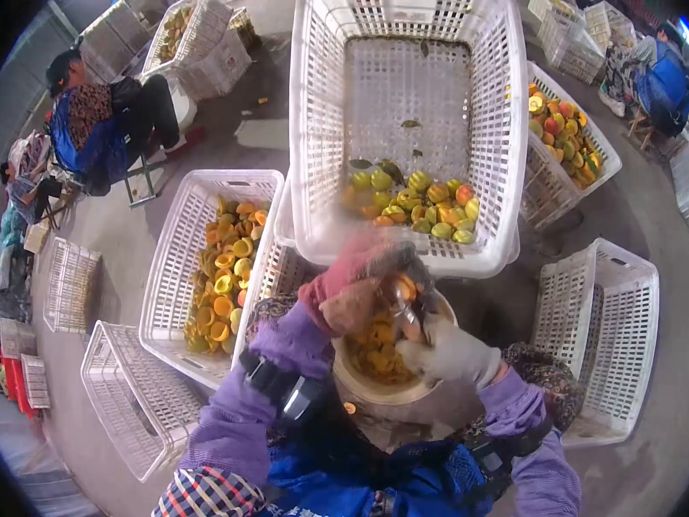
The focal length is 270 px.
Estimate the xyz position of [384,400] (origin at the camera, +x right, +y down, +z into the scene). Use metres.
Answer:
(0.077, 0.280, 0.464)

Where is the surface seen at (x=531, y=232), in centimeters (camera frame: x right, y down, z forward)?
(61.9, -9.1, 71.6)

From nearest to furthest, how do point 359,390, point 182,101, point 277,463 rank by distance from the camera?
point 277,463 < point 359,390 < point 182,101

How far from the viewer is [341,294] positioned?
263mm

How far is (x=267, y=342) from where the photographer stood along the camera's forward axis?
26.3 cm

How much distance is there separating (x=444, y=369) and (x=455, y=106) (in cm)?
58.0

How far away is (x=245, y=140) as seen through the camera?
1025 mm

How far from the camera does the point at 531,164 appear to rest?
591mm

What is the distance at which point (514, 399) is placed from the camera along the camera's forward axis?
0.23m

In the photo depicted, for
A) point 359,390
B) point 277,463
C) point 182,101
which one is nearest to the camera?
point 277,463

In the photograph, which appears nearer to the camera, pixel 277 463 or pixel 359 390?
pixel 277 463

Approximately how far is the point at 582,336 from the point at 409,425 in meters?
0.52

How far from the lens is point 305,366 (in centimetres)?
27.8

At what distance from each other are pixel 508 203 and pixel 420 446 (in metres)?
0.43

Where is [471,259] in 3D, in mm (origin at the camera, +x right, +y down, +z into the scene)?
(220, 2, 423)

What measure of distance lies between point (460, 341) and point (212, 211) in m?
0.82

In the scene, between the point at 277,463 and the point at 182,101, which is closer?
the point at 277,463

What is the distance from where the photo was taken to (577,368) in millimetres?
358

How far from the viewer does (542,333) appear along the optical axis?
0.60m

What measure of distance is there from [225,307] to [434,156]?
653 mm

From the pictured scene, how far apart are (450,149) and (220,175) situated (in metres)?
0.59

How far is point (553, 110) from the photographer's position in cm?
49.9
